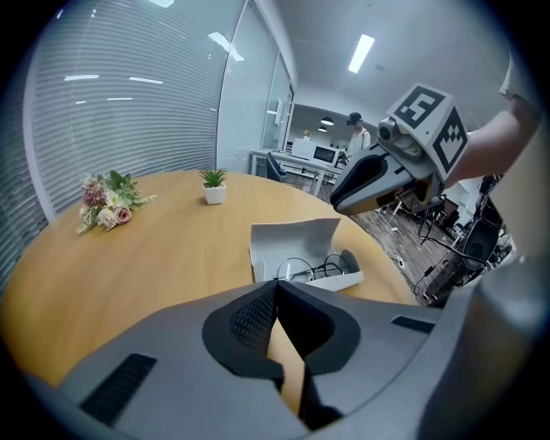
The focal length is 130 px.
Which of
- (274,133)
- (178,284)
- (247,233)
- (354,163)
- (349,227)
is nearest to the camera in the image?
(178,284)

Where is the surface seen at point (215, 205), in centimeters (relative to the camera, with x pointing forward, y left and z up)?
(31.3, 15.3, 3.6)

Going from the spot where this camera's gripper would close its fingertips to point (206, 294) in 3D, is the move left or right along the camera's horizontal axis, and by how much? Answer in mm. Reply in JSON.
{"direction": "left", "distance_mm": 92}

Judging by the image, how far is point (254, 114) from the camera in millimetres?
1389

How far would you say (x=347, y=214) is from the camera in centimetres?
16.5

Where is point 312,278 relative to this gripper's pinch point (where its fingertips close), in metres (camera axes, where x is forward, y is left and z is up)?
(0.067, -0.047, -0.032)

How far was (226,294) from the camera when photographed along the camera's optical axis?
0.077 m

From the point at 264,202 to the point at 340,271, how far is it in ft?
0.880

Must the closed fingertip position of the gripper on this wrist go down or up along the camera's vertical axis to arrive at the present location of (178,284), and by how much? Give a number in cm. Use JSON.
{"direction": "down", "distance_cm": 3.1}

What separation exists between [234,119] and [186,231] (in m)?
1.326

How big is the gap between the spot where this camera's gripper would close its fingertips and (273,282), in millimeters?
11

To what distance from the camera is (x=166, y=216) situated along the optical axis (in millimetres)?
239

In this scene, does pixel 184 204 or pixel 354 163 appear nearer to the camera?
pixel 354 163

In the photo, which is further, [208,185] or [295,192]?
[295,192]

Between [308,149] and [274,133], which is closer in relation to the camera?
[308,149]

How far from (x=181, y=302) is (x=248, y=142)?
1.770 meters

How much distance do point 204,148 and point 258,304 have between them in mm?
1110

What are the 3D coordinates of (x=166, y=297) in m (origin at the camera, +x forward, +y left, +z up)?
(0.115, 0.132, -0.095)

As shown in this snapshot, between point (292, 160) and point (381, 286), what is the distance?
163.9 cm

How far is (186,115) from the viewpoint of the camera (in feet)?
1.933

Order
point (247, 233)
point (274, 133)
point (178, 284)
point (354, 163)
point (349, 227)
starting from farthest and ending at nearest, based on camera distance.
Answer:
point (274, 133)
point (349, 227)
point (247, 233)
point (354, 163)
point (178, 284)

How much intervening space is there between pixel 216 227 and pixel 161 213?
14.9 centimetres

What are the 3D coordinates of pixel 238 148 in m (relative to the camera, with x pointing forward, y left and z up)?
(1.303, 0.407, 0.794)

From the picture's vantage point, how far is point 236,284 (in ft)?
0.513

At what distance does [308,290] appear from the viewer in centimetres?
8.9

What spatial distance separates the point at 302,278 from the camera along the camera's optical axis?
0.173 meters

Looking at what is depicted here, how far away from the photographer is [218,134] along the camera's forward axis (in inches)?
36.71
